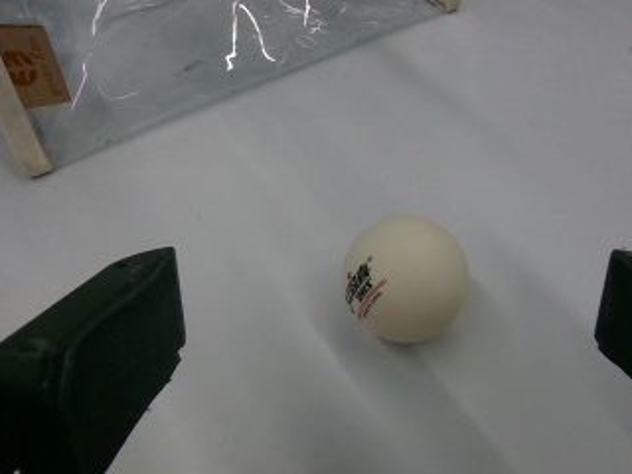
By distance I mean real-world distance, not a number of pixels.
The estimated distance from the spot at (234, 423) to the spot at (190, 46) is 8.2 inches.
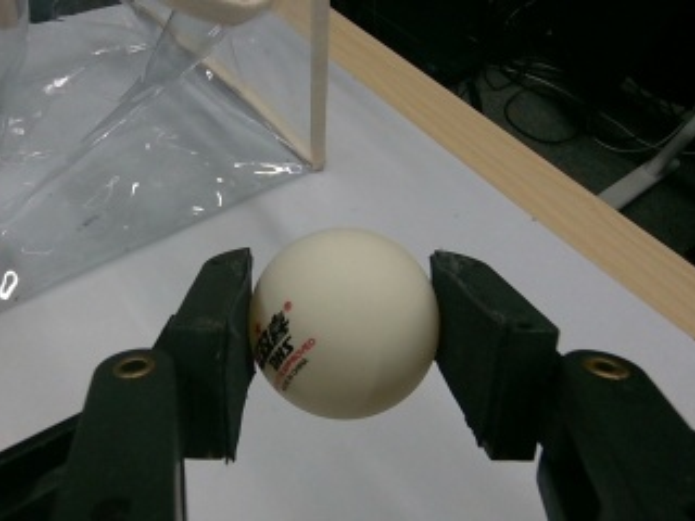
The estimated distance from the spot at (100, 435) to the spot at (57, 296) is 9.2 inches.
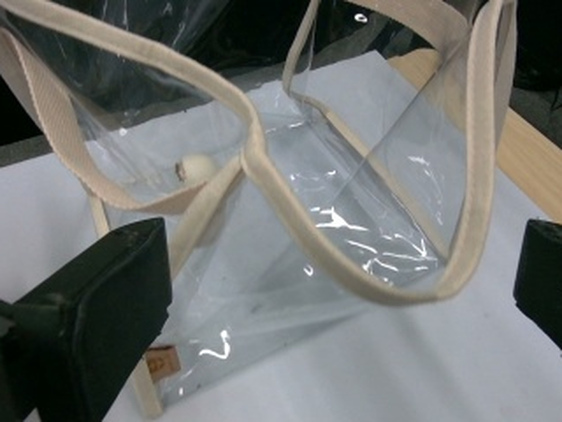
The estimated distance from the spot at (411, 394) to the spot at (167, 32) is 11.7 inches.
